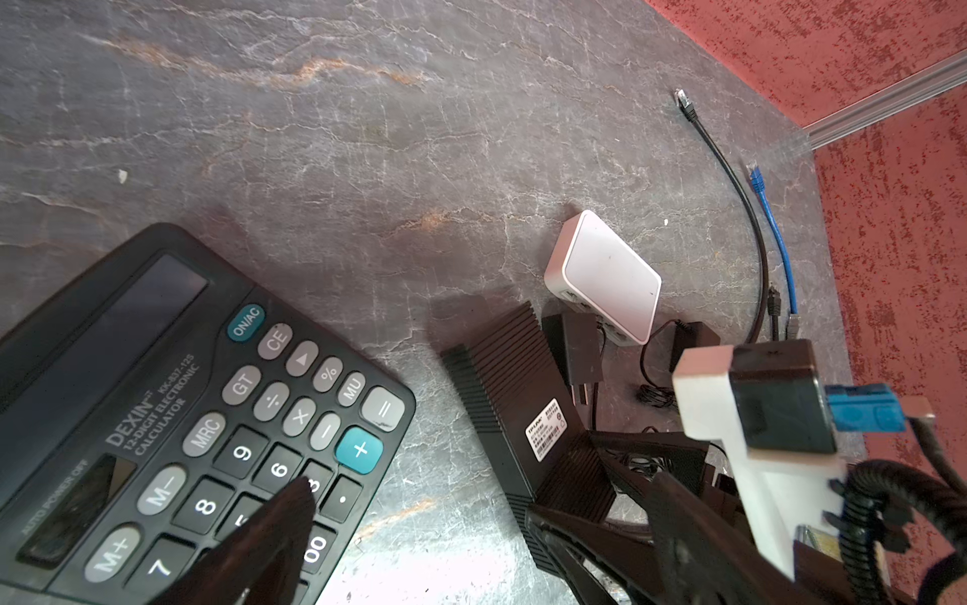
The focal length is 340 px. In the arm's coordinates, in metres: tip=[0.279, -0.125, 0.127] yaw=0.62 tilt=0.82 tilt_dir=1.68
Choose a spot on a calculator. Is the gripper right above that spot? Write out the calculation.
Calculator: at (179, 394)
Going straight down, the gripper lands at: (385, 443)
Offset right in the image ≈ -0.087 m
Offset up in the image ≈ 0.026 m
Image right, in the arm's axes = (cos(yaw), sin(yaw)) = (cos(0.62), sin(0.62)) = (0.814, 0.581)
Image up, in the arm's axes = (-sin(yaw), cos(yaw)) = (-0.581, 0.814)
Move = offset right · image right + offset up · image up = -0.087 · (0.814, 0.581) + 0.026 · (-0.581, 0.814) = (-0.086, -0.029) m
Goal = tip + move = (0.279, -0.125) + (-0.086, -0.029) = (0.193, -0.154) m
Distance to move = √((-0.086)² + (-0.029)²) = 0.091 m
Lined up (within 0.02 m)? 0.091 ≥ 0.02, so no
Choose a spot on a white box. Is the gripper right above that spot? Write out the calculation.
White box: at (596, 274)
Going straight down, the gripper lands at: (385, 443)
Offset right in the image ≈ 0.159 m
Offset up in the image ≈ 0.108 m
Image right, in the arm's axes = (cos(yaw), sin(yaw)) = (cos(0.62), sin(0.62)) = (0.814, 0.581)
Image up, in the arm's axes = (-sin(yaw), cos(yaw)) = (-0.581, 0.814)
Move = offset right · image right + offset up · image up = 0.159 · (0.814, 0.581) + 0.108 · (-0.581, 0.814) = (0.067, 0.180) m
Goal = tip + move = (0.279, -0.125) + (0.067, 0.180) = (0.346, 0.055) m
Distance to move = √(0.067² + 0.180²) = 0.192 m
Lined up (within 0.02 m)? 0.192 ≥ 0.02, so no
